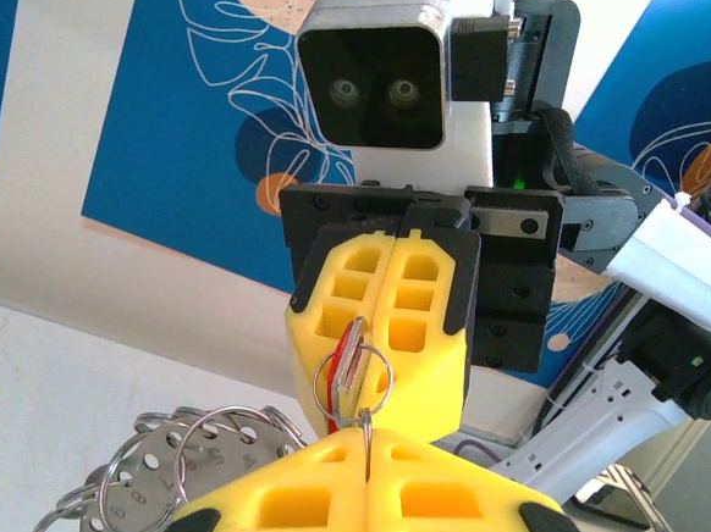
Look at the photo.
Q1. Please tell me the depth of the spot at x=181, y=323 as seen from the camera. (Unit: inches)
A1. Maybe 28.2 inches.

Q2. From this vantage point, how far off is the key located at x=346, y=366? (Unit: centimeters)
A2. 10.9 centimeters or so.

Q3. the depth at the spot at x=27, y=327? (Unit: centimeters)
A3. 60.2 centimeters, roughly.

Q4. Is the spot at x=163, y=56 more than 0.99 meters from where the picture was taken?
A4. No.

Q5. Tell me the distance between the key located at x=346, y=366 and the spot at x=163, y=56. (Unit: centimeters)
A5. Straight line: 57.6 centimeters.

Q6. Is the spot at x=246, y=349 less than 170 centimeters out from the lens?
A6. Yes.

